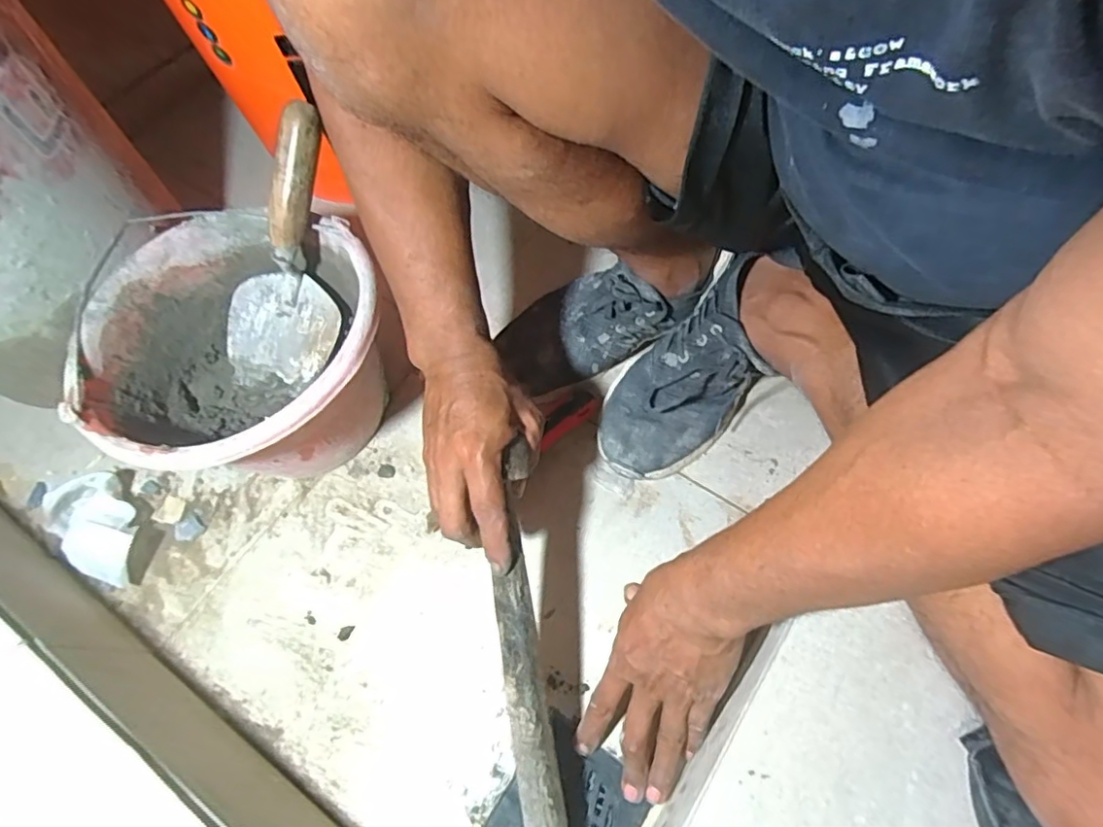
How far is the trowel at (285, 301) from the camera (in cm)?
51.3
